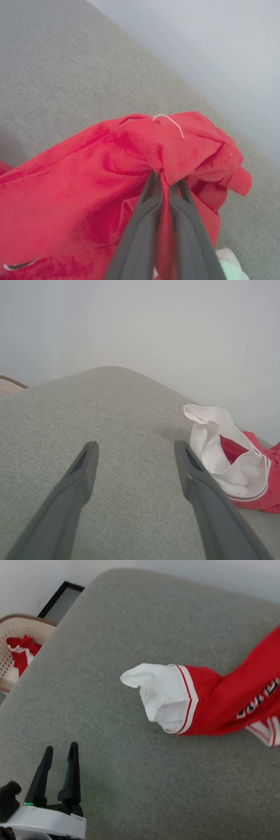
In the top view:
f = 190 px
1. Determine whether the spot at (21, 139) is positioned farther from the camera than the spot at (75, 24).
No.
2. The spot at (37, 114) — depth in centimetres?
Approximately 24.2 cm.
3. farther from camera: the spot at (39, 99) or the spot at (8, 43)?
The spot at (8, 43).
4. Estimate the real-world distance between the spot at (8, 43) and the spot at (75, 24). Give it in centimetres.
Approximately 10.3 cm.
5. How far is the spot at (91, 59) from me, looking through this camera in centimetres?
Approximately 29.2 cm.
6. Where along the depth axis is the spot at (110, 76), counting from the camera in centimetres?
Approximately 28.0 cm.
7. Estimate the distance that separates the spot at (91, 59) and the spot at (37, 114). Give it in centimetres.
Approximately 11.4 cm.
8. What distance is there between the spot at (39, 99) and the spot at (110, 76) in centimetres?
Approximately 9.6 cm.
